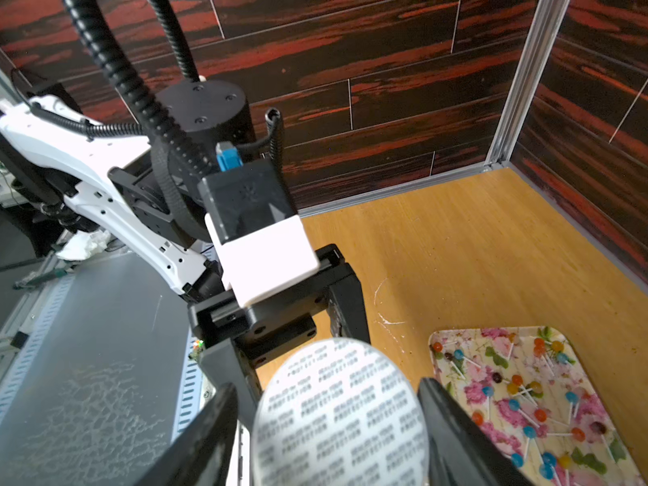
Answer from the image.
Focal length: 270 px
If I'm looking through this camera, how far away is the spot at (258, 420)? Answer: Roughly 8.7 centimeters.
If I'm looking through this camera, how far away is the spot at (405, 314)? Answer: Roughly 52.0 centimeters.
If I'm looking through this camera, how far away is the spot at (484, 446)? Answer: Roughly 6.8 centimeters.
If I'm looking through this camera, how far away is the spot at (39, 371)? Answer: Roughly 55.2 centimeters.
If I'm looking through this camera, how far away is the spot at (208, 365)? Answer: Roughly 14.6 centimeters.
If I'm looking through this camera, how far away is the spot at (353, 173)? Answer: Roughly 75.4 centimeters.
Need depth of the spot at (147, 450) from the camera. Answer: Estimated at 43.6 centimeters.
